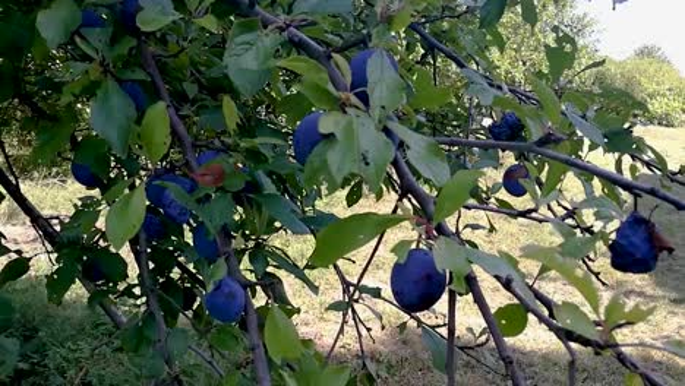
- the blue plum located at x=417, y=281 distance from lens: 84.2cm.
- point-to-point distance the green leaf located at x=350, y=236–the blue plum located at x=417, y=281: 9.7cm.
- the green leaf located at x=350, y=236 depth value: 76.3cm.
